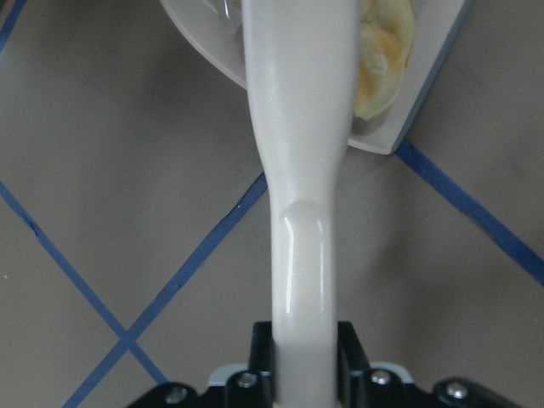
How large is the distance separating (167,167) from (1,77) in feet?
0.570

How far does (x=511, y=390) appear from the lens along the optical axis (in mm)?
216

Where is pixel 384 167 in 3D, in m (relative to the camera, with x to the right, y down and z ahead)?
(0.062, -0.019, 0.225)

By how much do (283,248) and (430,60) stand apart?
0.464 feet

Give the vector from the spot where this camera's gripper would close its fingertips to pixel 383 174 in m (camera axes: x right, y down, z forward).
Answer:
(0.051, -0.075, 0.066)

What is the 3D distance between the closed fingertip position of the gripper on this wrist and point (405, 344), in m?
0.101

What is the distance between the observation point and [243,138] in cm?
25.3

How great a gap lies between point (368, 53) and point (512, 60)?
0.250 feet

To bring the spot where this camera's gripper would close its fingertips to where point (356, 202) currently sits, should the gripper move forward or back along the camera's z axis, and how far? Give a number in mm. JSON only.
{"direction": "forward", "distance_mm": 74}

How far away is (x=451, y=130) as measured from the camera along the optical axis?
0.692 ft

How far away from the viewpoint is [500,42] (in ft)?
0.650

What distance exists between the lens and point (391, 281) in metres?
0.232

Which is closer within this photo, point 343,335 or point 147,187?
point 343,335

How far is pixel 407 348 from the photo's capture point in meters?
0.233

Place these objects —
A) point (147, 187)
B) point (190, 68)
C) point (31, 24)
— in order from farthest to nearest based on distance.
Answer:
1. point (31, 24)
2. point (147, 187)
3. point (190, 68)

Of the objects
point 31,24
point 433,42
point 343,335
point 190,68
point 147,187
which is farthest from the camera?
point 31,24

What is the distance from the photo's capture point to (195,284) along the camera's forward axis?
0.911ft

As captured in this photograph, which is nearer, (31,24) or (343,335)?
(343,335)

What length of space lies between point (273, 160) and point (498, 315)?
161mm

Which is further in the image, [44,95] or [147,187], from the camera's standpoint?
[44,95]

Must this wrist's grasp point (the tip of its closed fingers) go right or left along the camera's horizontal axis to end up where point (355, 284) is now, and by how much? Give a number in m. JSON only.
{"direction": "right", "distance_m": 0.037}

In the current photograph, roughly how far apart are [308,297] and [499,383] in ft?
0.507

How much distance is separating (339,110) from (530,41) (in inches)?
4.94

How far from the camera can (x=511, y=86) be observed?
19.9 cm

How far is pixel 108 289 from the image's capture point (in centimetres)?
30.4

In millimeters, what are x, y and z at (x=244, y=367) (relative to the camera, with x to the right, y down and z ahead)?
(-10, 52, 123)

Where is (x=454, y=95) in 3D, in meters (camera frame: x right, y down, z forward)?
(0.094, -0.056, 0.208)
